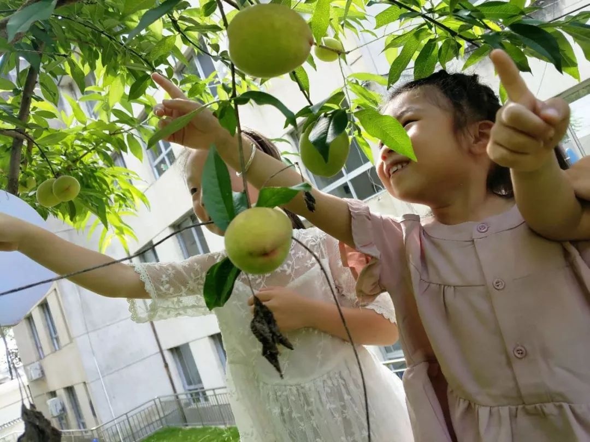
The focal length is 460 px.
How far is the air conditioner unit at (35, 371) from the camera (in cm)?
679.3
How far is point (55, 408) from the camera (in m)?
6.016
